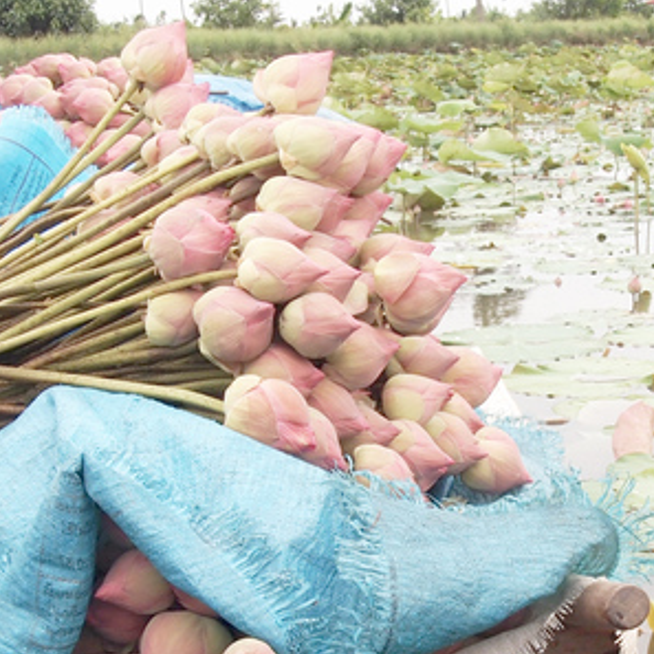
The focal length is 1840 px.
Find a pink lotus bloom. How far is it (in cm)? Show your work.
Position in the image: (327, 150)
Endpoints: (276, 144), (371, 155)
Span in the image = sqrt((371 - 276)^2 + (155 - 144)^2) = 96 px
True span ≈ 8.8 cm
Distance from the camera = focal length * true span / span in the image = 1840 * 8.8 / 96 = 168.7 cm
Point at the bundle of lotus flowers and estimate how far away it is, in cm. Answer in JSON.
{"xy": [144, 309], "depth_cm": 172.1}
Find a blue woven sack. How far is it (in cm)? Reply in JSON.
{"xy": [20, 586], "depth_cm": 155.2}
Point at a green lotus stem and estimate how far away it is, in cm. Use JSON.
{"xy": [106, 386], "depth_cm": 167.3}
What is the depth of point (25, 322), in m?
1.703
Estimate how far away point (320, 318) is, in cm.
163.8
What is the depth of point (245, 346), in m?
1.644
